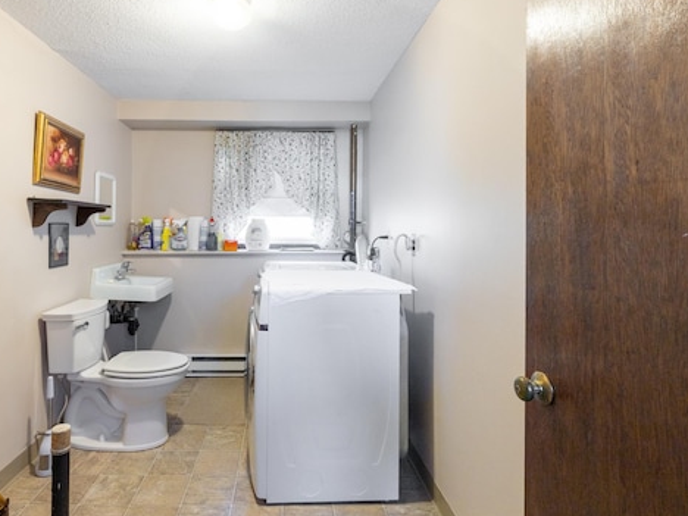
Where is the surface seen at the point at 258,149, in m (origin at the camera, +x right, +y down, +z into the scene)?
(-0.77, -0.97, 3.83)

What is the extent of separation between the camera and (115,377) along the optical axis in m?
2.39

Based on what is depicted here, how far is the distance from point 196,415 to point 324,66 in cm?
248

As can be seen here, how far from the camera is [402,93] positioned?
102 inches

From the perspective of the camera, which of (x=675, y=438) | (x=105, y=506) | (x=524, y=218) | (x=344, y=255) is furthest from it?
(x=344, y=255)

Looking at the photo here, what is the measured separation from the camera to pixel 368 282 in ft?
6.98

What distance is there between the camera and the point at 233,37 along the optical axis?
2.31 meters

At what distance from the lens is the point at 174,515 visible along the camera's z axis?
6.34 ft

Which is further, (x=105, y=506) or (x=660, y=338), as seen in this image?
(x=105, y=506)

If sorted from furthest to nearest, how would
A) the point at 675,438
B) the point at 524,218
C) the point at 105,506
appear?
the point at 105,506
the point at 524,218
the point at 675,438

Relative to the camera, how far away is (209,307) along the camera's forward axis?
3793 mm

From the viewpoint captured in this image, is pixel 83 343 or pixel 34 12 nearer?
pixel 34 12

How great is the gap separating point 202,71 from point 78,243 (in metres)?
1.39

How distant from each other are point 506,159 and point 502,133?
0.31ft

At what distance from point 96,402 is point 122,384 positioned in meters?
0.33

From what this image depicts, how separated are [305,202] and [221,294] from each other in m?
1.10

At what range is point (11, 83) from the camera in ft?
6.78

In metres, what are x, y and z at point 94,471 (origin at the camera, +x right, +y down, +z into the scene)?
(-1.30, 1.11, 2.28)

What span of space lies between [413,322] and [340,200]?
1.84 m

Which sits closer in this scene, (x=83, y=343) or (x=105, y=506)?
(x=105, y=506)

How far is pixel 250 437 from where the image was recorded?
2.21m

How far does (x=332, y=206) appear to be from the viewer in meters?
3.91

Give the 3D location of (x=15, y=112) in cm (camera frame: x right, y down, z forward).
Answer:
(-164, -73, 211)
